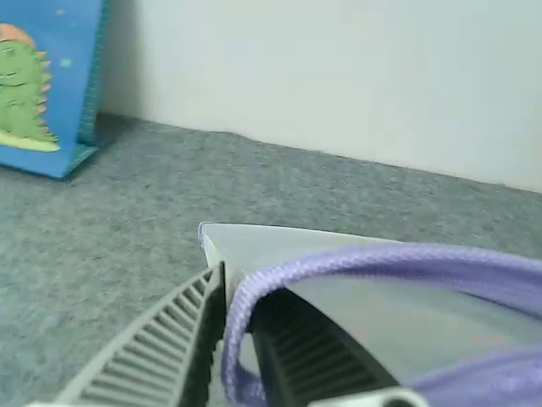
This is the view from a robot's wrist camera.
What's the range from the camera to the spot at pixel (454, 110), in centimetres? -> The spot at pixel (454, 110) lies at roughly 45.7 centimetres from the camera.
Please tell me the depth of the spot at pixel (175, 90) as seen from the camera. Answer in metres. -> The spot at pixel (175, 90) lies at roughly 0.476 metres from the camera.
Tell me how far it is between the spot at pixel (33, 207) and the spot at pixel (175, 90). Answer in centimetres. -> From the spot at pixel (33, 207) to the spot at pixel (175, 90) it is 19.9 centimetres.
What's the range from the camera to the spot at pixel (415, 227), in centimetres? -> The spot at pixel (415, 227) appears at a camera distance of 41.4 centimetres.
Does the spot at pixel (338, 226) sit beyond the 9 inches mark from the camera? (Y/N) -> Y
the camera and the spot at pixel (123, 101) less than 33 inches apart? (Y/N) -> Y
